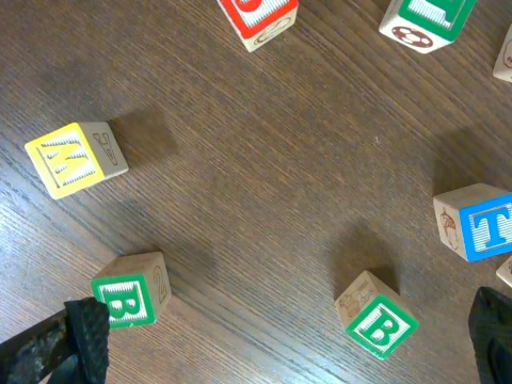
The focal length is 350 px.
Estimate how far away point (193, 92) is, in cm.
19.2
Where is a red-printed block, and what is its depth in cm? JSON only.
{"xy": [262, 17], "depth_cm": 15.6}
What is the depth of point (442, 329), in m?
0.22
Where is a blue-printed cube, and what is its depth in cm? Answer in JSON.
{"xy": [478, 217], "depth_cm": 17.5}
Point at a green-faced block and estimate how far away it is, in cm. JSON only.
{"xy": [130, 286], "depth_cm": 18.2}
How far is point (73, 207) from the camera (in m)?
0.20
